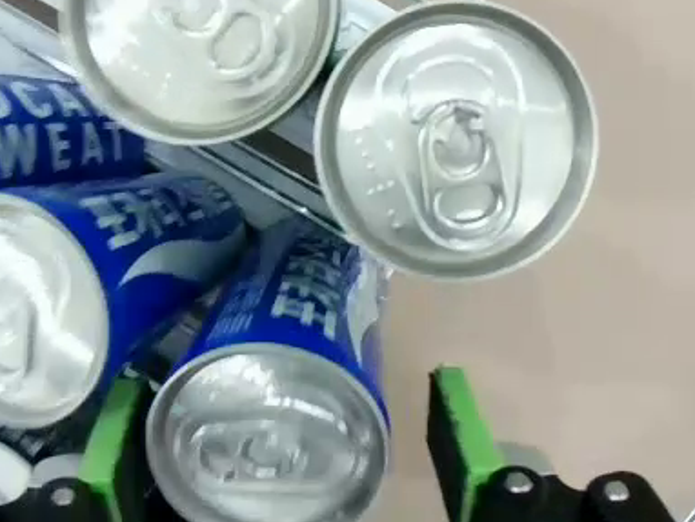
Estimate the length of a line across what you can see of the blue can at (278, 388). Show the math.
Actual size ≈ 4.8 cm
Endpoints: (198, 339), (388, 456)
Size in the image = √((388 - 198)² + (456 - 339)²) = 223 px
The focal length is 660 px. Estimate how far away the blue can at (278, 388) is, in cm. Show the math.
Depth = focal length × actual size / size in the image = 660 × 4.8 / 223 = 14.2 cm
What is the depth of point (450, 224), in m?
0.12
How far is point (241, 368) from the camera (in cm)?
12.7
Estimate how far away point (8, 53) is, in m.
0.26
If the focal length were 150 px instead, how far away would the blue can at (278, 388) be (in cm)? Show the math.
Depth = focal length × actual size / size in the image = 150 × 4.8 / 223 = 3.2 cm
